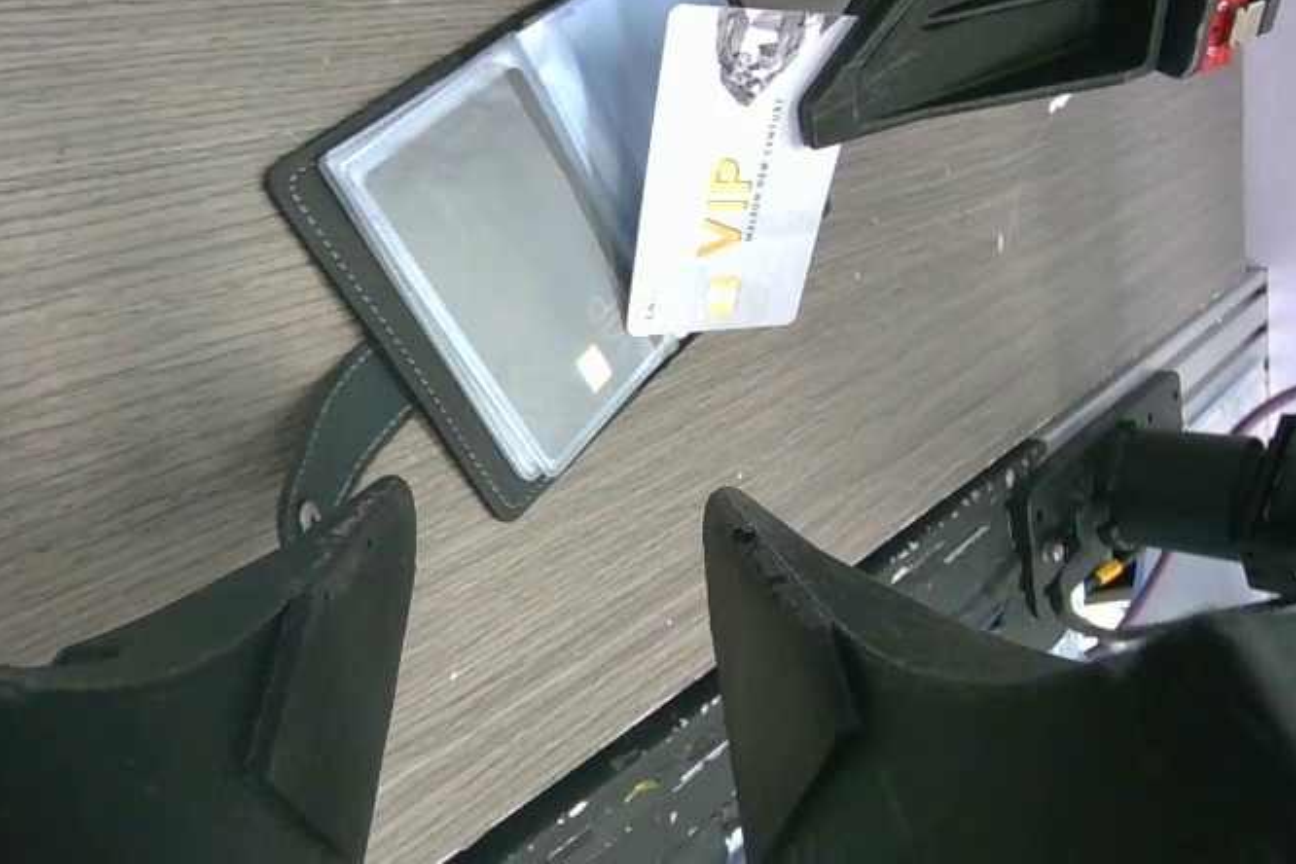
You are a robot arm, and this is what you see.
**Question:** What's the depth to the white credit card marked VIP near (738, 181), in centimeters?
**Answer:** 21.8 centimeters

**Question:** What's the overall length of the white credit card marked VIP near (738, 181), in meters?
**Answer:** 0.085 meters

